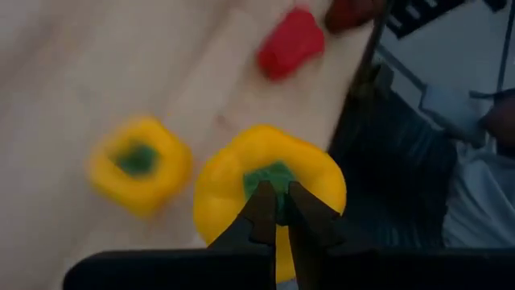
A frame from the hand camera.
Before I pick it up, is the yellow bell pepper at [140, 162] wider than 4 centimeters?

yes

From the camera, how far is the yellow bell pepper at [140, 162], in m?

roughly 0.194 meters

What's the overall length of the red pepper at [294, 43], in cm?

roughly 7.9 centimeters

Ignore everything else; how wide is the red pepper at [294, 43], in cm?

roughly 4.9 centimeters

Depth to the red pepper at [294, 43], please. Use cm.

roughly 28.9 centimeters

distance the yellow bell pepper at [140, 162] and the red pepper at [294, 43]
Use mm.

roughly 204 millimeters

